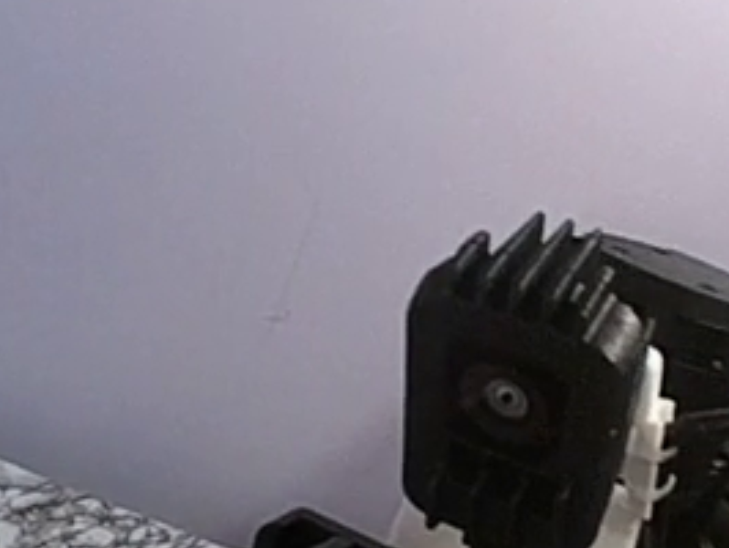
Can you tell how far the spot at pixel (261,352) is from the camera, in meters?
About 0.717 meters.
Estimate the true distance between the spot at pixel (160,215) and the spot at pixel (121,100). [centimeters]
About 9.5 centimeters.
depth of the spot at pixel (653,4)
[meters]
About 0.624 meters.
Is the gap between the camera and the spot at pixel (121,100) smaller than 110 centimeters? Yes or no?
Yes.
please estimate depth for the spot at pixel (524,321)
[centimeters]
About 13.4 centimeters.
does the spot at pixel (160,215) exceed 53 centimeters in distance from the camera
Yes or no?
Yes.
